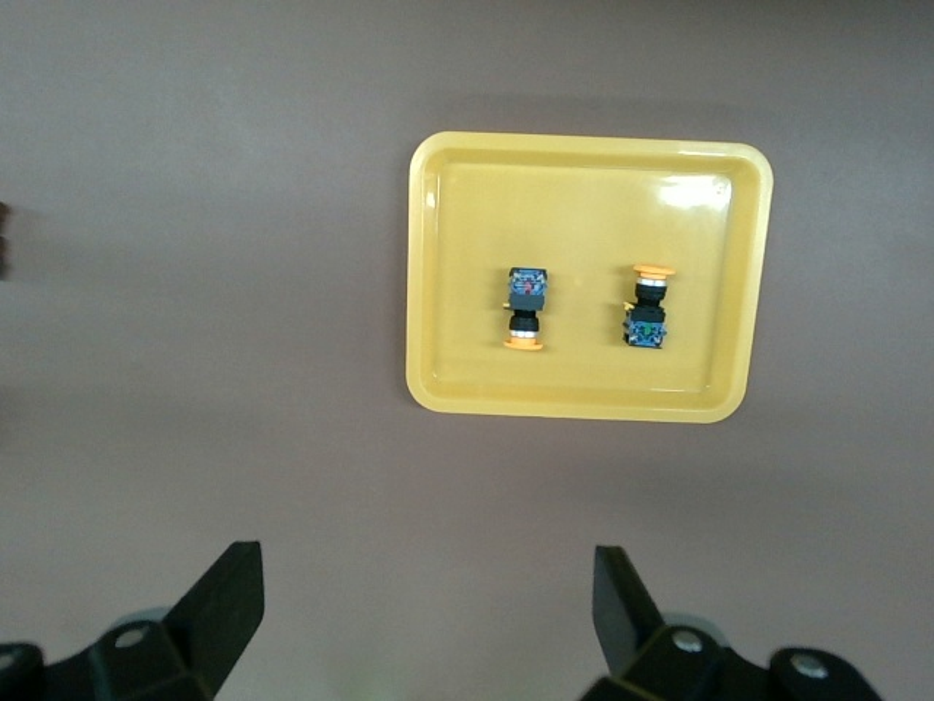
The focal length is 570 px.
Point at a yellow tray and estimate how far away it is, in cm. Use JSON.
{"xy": [438, 262], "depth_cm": 56.1}
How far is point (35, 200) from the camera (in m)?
0.556
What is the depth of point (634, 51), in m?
0.520
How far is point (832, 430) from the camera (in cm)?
58.1
